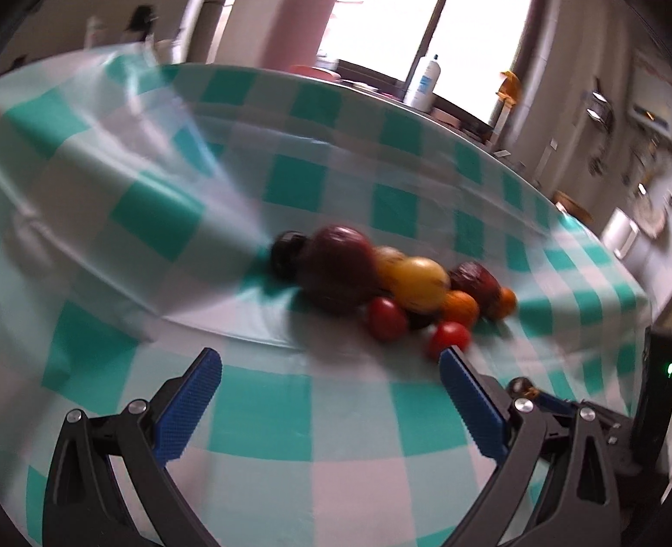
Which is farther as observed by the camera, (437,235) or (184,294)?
(437,235)

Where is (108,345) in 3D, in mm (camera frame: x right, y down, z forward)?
(-136, 43, 112)

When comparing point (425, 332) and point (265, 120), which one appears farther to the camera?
point (265, 120)

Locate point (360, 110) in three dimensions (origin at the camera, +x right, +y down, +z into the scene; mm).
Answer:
(31, -203, 286)

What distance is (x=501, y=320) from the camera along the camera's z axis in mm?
287

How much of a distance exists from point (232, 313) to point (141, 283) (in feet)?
0.22

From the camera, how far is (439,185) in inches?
12.26

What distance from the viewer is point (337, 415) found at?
0.476ft

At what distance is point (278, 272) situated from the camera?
0.721 ft

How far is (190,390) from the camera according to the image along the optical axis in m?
0.08

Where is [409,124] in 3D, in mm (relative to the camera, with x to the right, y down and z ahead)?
(97, -196, 302)

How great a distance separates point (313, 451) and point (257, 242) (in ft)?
0.54

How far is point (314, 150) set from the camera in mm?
270

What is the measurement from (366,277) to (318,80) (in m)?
0.26

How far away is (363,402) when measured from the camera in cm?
15.7

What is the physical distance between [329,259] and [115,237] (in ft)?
0.47

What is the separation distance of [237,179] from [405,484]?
28.5 cm

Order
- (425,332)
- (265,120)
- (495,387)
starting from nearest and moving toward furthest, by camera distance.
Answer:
1. (495,387)
2. (425,332)
3. (265,120)

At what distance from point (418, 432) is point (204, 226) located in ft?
0.67

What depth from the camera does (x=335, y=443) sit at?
0.13 metres

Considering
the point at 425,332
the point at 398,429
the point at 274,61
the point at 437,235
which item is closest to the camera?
the point at 398,429

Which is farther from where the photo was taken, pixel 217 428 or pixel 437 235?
pixel 437 235

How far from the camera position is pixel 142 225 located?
0.432 ft
